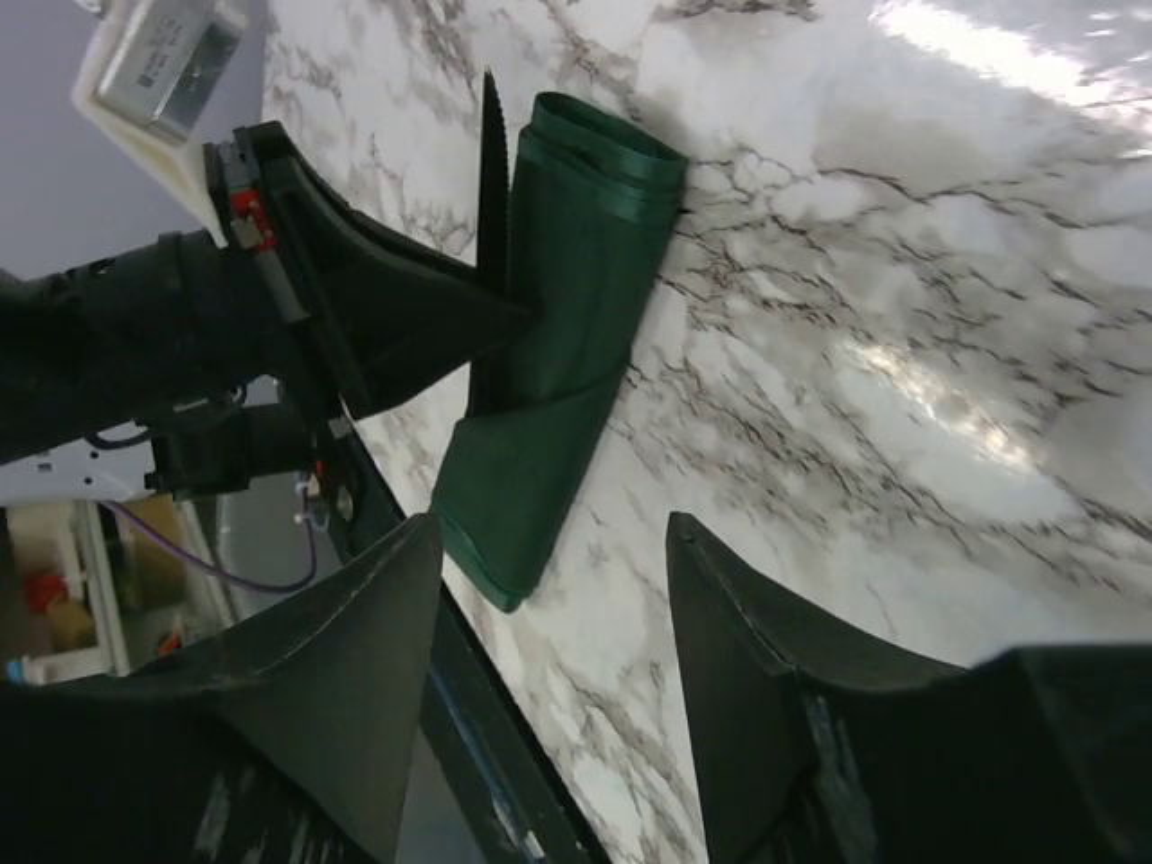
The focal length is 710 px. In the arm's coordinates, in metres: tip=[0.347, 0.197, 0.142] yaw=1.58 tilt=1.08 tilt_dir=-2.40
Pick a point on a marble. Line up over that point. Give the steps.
Marble: pixel (890, 382)
Going straight down, the gripper lands at: (862, 456)
Offset right in the picture: about 0.008 m
Offset up in the picture: about 0.025 m
Picture right, in the arm's axes = (cos(yaw), sin(yaw)) = (cos(1.58), sin(1.58)) = (-0.009, 1.000)
Picture up, in the arm's axes = (-sin(yaw), cos(yaw)) = (-1.000, -0.009)
Move = offset right * picture right + offset up * picture up = 0.008 * (-0.009, 1.000) + 0.025 * (-1.000, -0.009) = (-0.025, 0.008) m
Goal = tip + move = (0.347, 0.197) + (-0.025, 0.008) = (0.322, 0.205) m
Length of the move = sqrt((-0.025)^2 + 0.008^2) = 0.026 m
Lined up already (within 0.02 m)? 0.026 >= 0.02, so no
